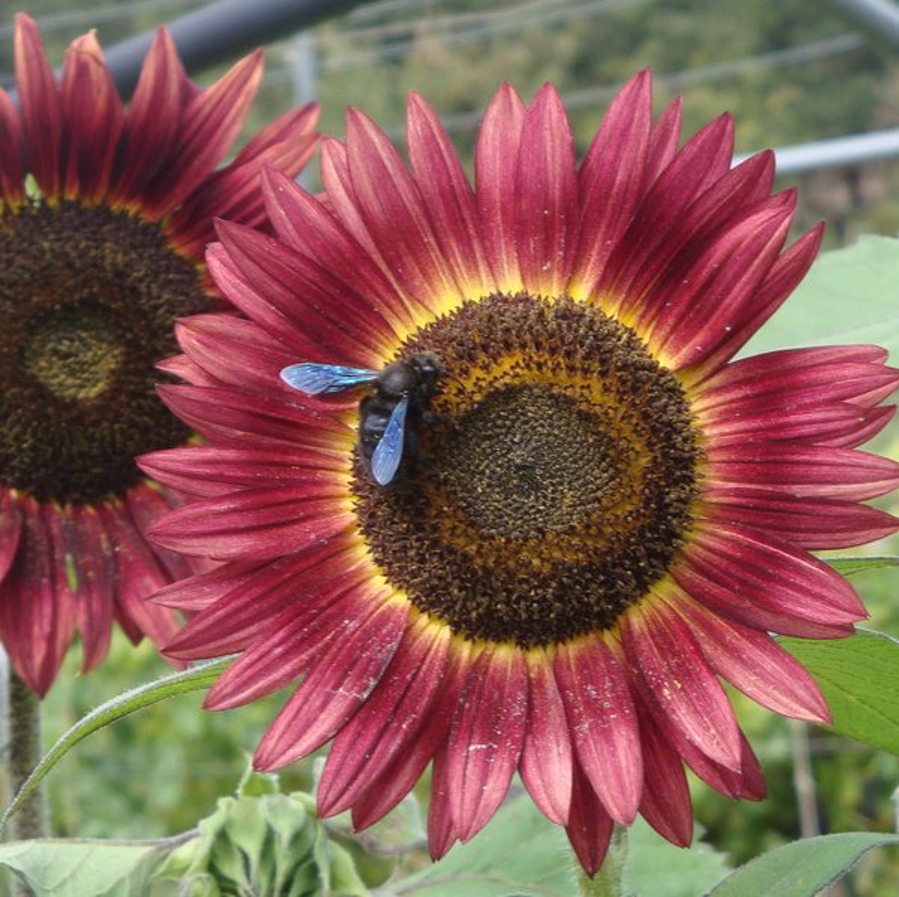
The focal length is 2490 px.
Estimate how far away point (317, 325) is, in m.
0.495
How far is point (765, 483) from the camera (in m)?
0.470
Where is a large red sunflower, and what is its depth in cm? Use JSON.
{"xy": [521, 468], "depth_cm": 50.5}
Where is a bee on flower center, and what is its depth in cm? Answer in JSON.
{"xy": [380, 405], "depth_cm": 49.5}
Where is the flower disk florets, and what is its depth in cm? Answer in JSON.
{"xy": [536, 476], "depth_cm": 50.4}
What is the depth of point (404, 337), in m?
0.519
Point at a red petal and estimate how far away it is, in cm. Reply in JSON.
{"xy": [614, 178], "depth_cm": 48.1}
